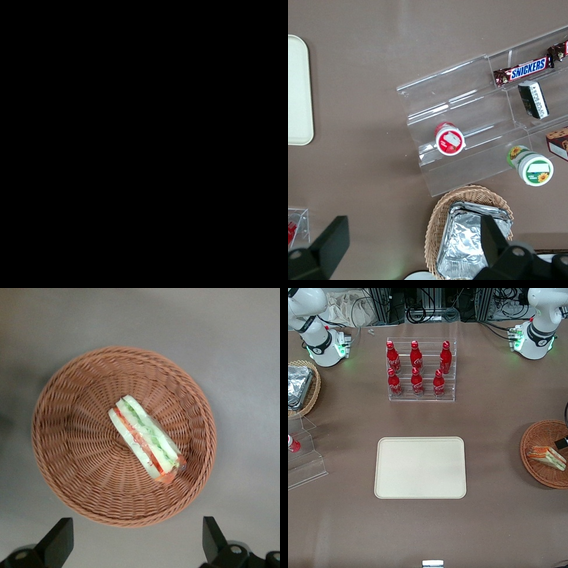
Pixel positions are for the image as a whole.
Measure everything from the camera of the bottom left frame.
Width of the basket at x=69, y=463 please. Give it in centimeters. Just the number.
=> 29
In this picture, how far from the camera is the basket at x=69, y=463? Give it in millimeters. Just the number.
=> 399
